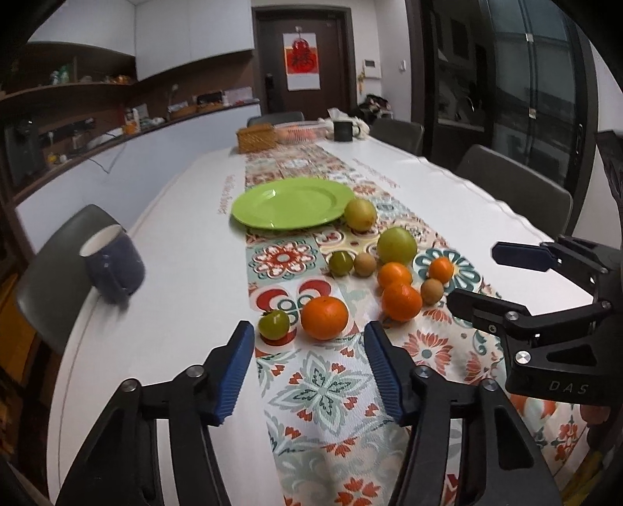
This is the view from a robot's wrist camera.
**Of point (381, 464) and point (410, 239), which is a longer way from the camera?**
Point (410, 239), I'd say.

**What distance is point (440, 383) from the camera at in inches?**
Around 2.6 in.

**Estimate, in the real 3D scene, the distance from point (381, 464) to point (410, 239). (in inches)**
roughly 9.1 in

